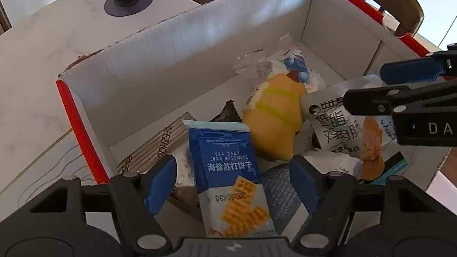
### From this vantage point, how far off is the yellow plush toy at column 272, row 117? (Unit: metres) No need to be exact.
0.21 m

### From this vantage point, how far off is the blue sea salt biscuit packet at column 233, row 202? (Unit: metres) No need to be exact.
0.15 m

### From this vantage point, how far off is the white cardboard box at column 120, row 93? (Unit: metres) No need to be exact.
0.22 m

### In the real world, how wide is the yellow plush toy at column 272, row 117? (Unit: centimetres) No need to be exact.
4 cm

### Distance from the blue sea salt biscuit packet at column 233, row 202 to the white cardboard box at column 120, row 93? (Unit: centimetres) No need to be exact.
13 cm

